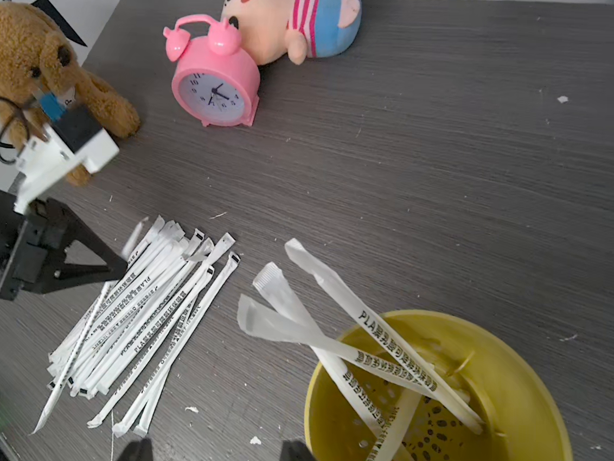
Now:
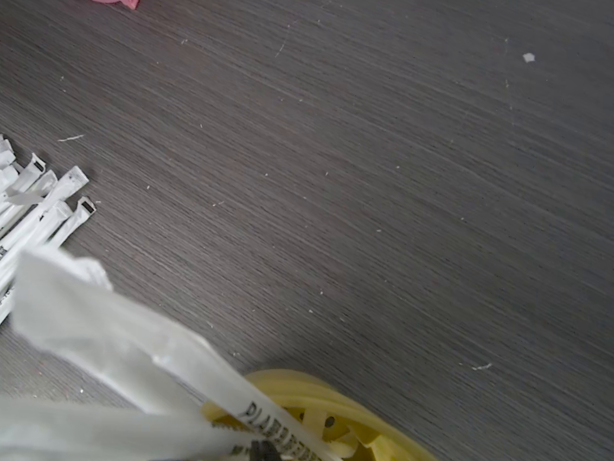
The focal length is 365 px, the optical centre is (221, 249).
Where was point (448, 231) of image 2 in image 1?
[517, 236]
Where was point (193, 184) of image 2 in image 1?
[308, 232]
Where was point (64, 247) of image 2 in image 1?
[222, 287]
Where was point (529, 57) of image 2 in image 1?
[563, 99]
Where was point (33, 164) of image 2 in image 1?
[195, 236]
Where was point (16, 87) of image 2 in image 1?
[179, 189]
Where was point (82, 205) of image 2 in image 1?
[231, 258]
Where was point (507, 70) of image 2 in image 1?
[545, 112]
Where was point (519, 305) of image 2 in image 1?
[593, 285]
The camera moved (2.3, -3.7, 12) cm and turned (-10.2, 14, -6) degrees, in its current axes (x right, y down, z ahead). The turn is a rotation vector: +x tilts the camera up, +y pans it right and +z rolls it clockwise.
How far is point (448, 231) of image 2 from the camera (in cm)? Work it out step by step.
In image 1: (517, 236)
Lens distortion: small
Without the rotation = (517, 236) rotated by (10.2, -14, 6) degrees = (397, 199)
Parallax in x = 397 − 448 = -51 px
Pixels from centre = 397 − 221 = 176 px
Depth = (focal length × move right − pixels from centre × move ahead) ÷ parallax = (365 × 2.3 − 176 × 12) ÷ (-51) = (839.5 − 2112) ÷ (-51) = -1272.5 ÷ (-51) = 25.0 cm
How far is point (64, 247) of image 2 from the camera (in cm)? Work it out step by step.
In image 1: (222, 287)
Lens distortion: small
Without the rotation = (222, 287) rotated by (10.2, -14, 6) degrees = (130, 217)
Parallax in x = 130 − 64 = 66 px
Pixels from centre = 130 − 221 = -91 px
Depth = (focal length × move right − pixels from centre × move ahead) ÷ parallax = (365 × 2.3 − (-91) × 12) ÷ 66 = (839.5 − (-1092)) ÷ 66 = 1931.5 ÷ 66 = 29.3 cm
